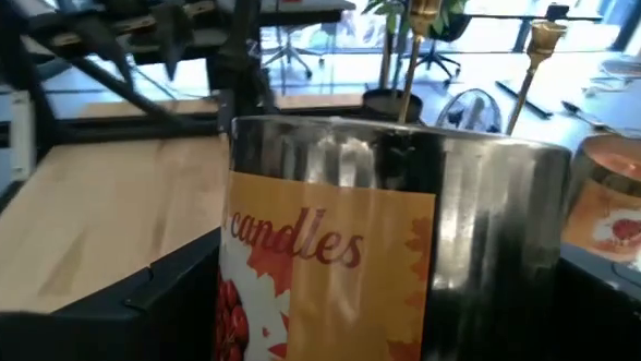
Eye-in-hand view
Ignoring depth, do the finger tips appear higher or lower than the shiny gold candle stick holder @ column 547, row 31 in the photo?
Lower.

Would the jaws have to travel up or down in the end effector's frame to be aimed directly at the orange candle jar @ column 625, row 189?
down

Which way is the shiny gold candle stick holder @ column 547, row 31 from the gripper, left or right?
right

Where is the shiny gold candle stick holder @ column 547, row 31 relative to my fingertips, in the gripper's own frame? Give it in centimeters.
right by 17.2, then up by 6.4, then forward by 23.7

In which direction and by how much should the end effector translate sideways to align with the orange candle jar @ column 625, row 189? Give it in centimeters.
right by 19.8

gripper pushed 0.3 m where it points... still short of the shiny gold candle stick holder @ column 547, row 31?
No.

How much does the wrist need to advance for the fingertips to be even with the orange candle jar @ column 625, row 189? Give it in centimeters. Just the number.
13.9

